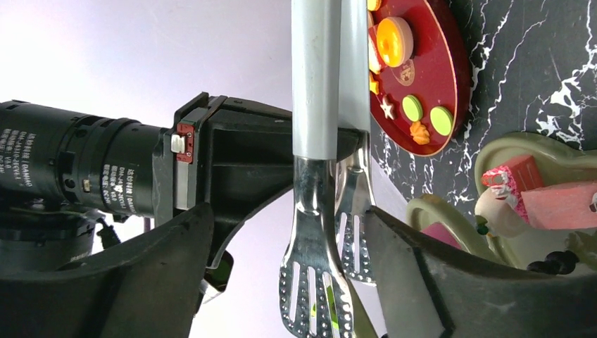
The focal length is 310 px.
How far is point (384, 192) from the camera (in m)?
0.771
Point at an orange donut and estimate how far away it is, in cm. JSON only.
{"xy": [394, 33], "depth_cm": 41.3}
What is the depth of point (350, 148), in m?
0.168
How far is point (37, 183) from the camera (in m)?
0.166
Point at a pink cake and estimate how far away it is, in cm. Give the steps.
Location: (512, 179)
Opposite edges: (504, 199), (536, 167)
Size in the image = sqrt((536 - 504)**2 + (199 - 167)**2) = 45 px
Physical size ~ 4.6 cm
Distance from the camera = focal length * physical size / size in the image = 310 * 4.6 / 45 = 31.7 cm
